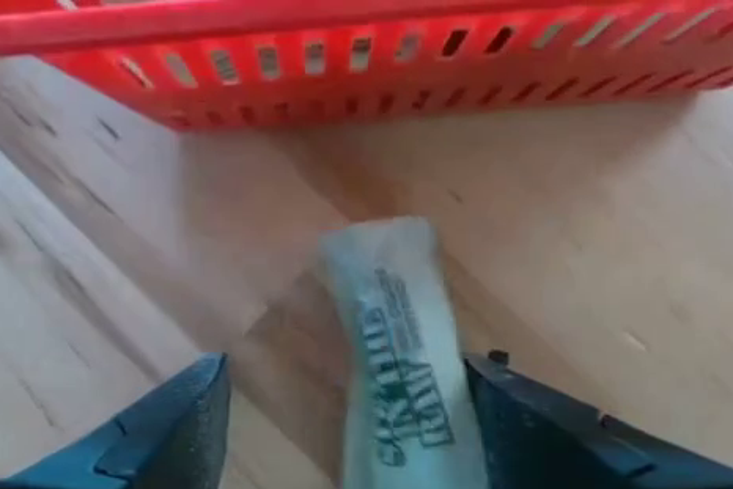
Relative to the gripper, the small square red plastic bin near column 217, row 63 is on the left.
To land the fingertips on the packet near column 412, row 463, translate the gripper 1.1 cm right, 1.0 cm down and 1.6 cm back.
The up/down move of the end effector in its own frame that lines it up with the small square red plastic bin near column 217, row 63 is 6.0 cm up.
